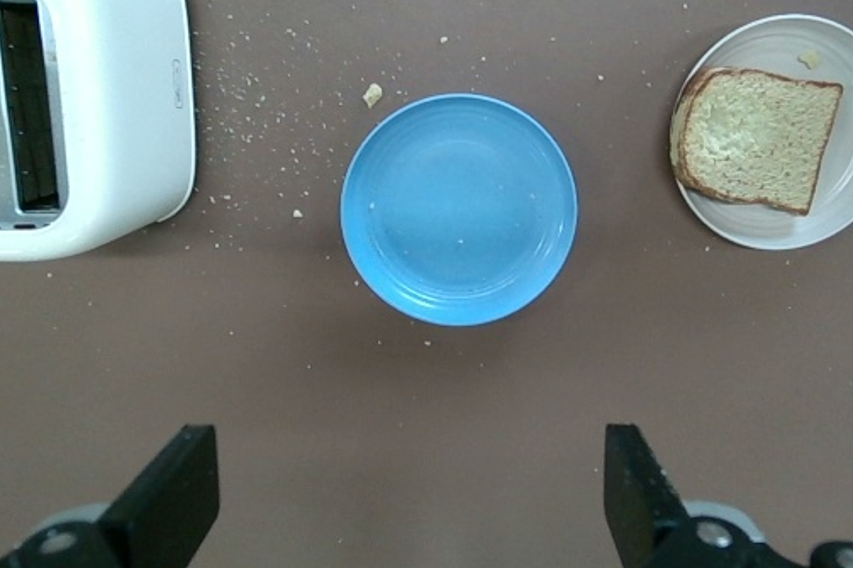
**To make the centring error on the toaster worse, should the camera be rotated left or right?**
right

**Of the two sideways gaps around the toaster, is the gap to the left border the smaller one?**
yes

